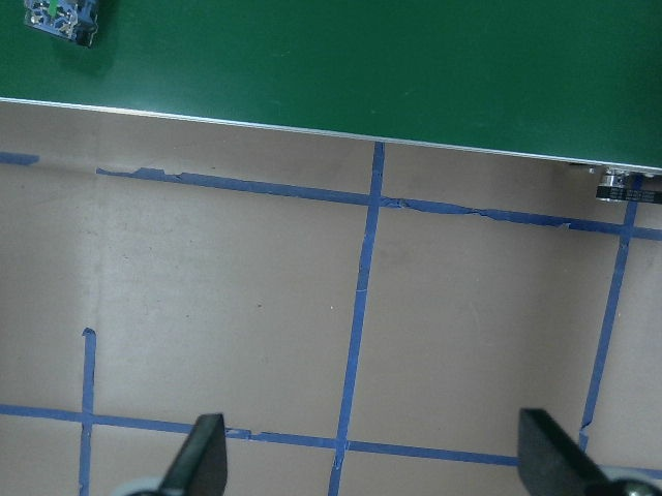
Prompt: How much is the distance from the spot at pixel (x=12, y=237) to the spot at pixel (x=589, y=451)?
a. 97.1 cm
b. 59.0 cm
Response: b

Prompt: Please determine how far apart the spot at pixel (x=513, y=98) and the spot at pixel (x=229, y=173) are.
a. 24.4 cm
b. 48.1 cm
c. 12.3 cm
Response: a

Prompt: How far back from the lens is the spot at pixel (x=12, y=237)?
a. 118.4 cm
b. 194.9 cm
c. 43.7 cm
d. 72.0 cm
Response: c

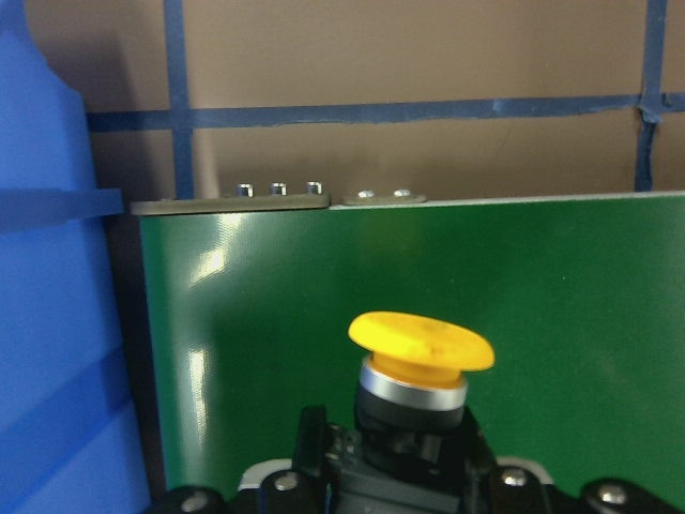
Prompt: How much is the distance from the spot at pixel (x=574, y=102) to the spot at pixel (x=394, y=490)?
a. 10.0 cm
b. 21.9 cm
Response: b

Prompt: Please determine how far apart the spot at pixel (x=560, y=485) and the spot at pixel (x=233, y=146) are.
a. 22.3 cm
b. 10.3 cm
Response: a

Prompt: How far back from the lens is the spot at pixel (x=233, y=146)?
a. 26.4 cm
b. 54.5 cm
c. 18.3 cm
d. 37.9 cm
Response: a

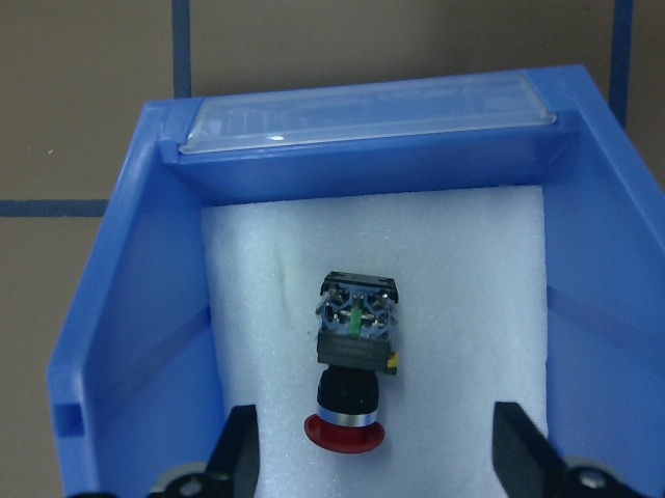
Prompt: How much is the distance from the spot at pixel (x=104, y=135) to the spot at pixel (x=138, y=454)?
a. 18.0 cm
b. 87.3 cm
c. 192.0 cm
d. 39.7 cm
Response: a

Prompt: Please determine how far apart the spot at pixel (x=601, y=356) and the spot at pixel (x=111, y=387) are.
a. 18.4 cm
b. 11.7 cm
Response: a

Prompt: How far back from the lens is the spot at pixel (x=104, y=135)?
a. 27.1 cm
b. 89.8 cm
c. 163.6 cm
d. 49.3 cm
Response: a

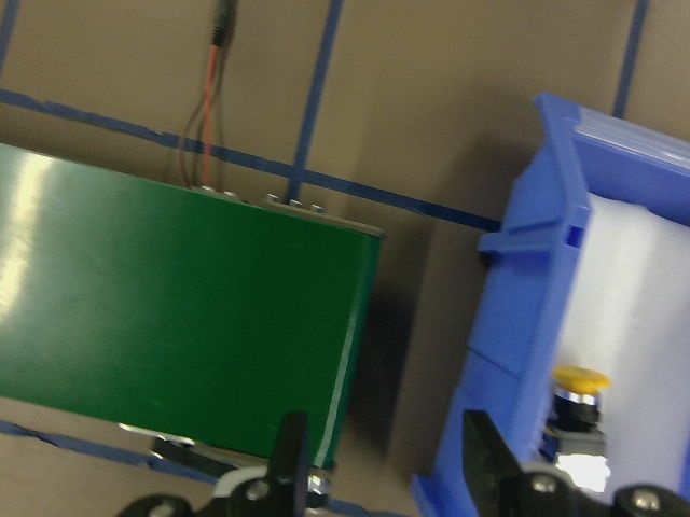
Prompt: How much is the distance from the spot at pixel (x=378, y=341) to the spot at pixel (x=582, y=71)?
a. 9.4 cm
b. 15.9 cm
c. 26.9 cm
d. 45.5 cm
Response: c

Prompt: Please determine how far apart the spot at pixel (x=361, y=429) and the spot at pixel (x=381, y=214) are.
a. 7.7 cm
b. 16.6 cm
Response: b

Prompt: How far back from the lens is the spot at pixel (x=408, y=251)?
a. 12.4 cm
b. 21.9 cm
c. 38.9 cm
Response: c

